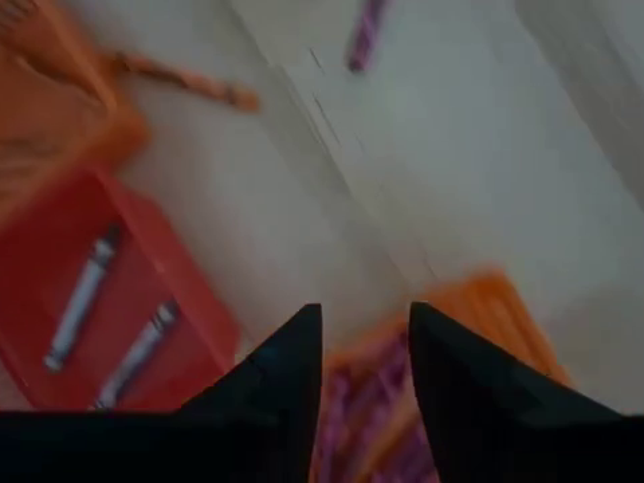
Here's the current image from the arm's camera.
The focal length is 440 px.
Estimate the real-world distance between pixel (x=395, y=89) and pixel (x=98, y=184).
a) 8 cm
b) 14 cm
c) 24 cm
b
Report the depth value at pixel (x=534, y=58).
a) 33 cm
b) 20 cm
c) 12 cm
b
How far into the scene is pixel (x=43, y=66), counting from the camera?
a) 79 cm
b) 43 cm
c) 23 cm
d) 13 cm
c
Estimate the distance from the camera to pixel (x=319, y=137).
a) 38 cm
b) 67 cm
c) 119 cm
d) 22 cm
d
what is distance of pixel (x=395, y=89) to the camera
a) 21 cm
b) 14 cm
c) 32 cm
d) 47 cm
a
